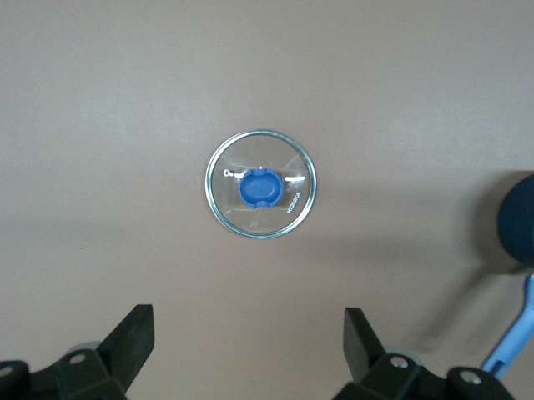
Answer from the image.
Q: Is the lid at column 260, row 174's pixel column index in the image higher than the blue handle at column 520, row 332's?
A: no
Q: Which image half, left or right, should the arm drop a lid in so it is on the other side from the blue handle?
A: left
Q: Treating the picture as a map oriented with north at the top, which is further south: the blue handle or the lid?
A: the blue handle
